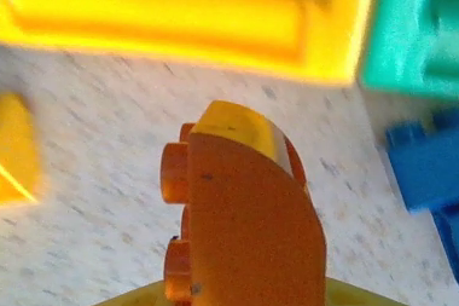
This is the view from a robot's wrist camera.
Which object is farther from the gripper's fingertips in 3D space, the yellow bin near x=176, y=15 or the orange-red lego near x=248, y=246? The yellow bin.
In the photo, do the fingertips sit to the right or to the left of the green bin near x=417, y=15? Left.
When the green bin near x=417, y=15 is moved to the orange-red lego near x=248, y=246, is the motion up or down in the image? Down.
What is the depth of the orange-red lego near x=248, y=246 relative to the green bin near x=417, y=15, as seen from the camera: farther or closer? Closer.
